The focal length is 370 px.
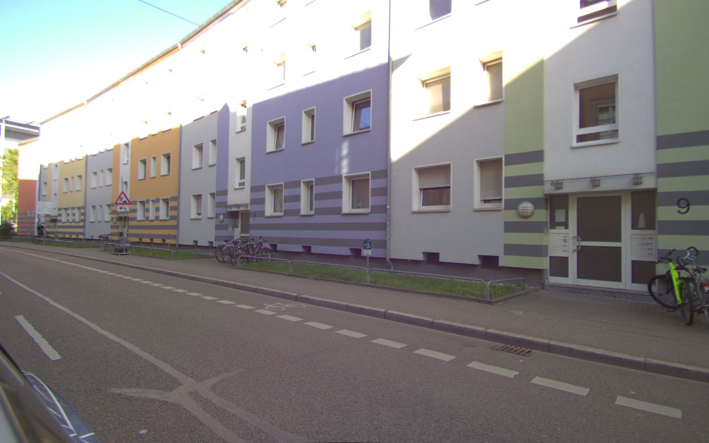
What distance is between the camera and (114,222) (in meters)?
27.7

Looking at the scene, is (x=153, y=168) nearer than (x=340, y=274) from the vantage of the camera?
No

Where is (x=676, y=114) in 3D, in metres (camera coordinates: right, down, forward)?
(6.43, -2.01, 7.23)

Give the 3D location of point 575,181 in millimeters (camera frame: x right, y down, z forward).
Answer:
(5162, -860, 8393)

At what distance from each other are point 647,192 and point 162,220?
24.1 metres

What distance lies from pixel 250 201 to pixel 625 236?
13.7m

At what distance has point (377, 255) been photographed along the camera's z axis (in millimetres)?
11934

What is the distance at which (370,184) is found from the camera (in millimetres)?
12939

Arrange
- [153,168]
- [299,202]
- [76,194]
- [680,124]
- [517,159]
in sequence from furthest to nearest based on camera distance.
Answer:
[76,194]
[153,168]
[299,202]
[517,159]
[680,124]

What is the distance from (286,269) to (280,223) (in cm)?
367

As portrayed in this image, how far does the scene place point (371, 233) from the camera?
39.8 feet

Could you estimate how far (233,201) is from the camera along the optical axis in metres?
18.0

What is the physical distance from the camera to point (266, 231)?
1598cm

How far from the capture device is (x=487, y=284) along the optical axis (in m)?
8.57

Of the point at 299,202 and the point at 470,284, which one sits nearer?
the point at 470,284

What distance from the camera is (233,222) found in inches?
732

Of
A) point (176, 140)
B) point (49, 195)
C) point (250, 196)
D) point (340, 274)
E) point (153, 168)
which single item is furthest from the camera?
point (49, 195)

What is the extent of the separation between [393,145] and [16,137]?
9375cm

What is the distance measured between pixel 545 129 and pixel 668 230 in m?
3.19

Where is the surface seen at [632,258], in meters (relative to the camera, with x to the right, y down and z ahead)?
(6.13, 0.80, 7.96)

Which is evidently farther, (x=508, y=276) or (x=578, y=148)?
(x=508, y=276)

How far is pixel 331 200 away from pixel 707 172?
9.80 m

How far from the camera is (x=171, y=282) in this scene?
10.6 m
